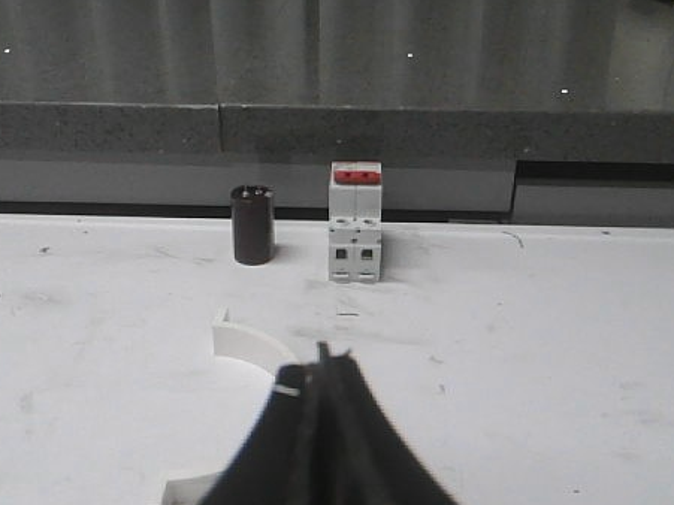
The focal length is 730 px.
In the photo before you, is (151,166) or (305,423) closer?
(305,423)

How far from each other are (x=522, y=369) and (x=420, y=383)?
0.06 metres

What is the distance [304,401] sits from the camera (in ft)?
0.32

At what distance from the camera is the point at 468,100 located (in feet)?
1.85

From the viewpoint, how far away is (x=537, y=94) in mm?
578

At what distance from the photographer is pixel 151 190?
0.60 meters

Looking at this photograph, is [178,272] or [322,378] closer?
[322,378]

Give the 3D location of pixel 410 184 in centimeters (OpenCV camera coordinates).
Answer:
(5.9, -5.5, 58.9)

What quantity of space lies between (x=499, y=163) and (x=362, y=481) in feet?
1.70

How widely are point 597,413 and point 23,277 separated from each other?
37.7 centimetres

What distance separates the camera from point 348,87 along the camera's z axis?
1.952 ft

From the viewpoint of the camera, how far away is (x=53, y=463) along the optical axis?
356 mm

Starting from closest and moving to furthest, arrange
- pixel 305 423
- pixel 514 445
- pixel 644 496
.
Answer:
pixel 305 423, pixel 644 496, pixel 514 445

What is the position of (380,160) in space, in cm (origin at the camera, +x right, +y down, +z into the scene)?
(3.3, -7.1, 56.6)

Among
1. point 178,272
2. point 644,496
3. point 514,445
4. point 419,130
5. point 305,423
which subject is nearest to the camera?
point 305,423

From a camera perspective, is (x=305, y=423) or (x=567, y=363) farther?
(x=567, y=363)

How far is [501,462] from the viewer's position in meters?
0.36

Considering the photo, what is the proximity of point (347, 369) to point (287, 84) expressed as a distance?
0.52 metres

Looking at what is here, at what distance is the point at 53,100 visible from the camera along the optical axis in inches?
21.65

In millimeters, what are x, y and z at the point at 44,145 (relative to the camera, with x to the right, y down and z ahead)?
(-228, -83, 564)

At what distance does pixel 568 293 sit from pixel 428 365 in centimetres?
13.0

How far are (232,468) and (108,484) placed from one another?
0.29 metres

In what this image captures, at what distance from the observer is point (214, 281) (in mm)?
508
